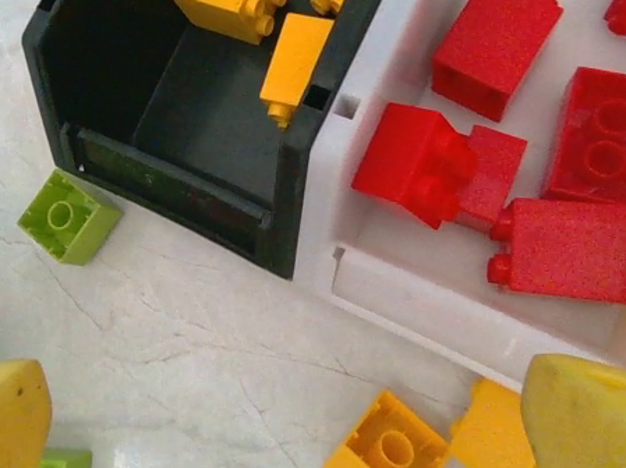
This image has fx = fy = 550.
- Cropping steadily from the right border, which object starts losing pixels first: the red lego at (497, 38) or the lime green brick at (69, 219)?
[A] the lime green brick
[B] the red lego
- B
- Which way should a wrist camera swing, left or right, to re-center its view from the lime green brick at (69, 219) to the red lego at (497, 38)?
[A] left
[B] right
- B
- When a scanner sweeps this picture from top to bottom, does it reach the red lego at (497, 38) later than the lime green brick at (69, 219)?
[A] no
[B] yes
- A
